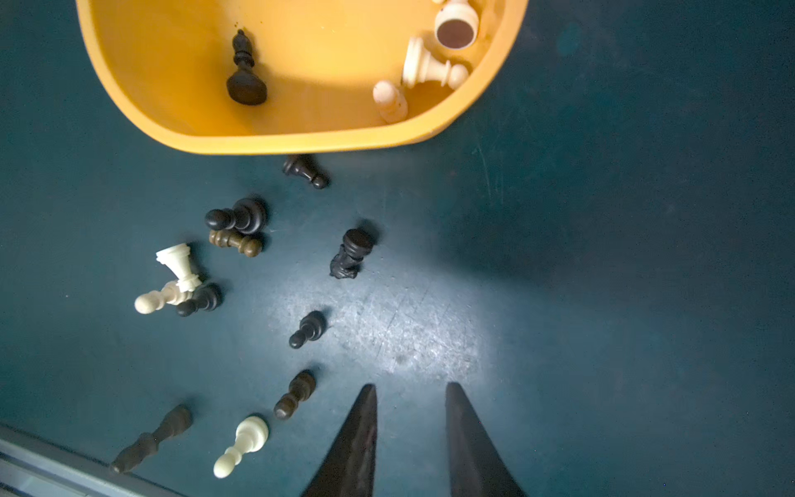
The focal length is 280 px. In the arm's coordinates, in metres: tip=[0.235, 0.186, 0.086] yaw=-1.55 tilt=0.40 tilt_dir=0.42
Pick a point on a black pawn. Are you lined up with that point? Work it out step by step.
Black pawn: pixel (313, 323)
Going straight down, the gripper lands at: (423, 319)
Offset right in the image ~ -0.070 m
Offset up in the image ~ -0.005 m
Image right, in the arm's axes = (cos(yaw), sin(yaw)) = (cos(-1.55), sin(-1.55)) = (0.021, -1.000)
Image up, in the arm's axes = (-sin(yaw), cos(yaw)) = (1.000, 0.021)
Move = offset right * image right + offset up * image up = -0.070 * (0.021, -1.000) + (-0.005) * (1.000, 0.021) = (-0.006, 0.070) m
Goal = tip + move = (0.235, 0.186) + (-0.006, 0.070) = (0.229, 0.256) m
Length of the move = sqrt((-0.006)**2 + 0.070**2) = 0.070 m
Lined up (within 0.02 m)? 0.070 >= 0.02, so no
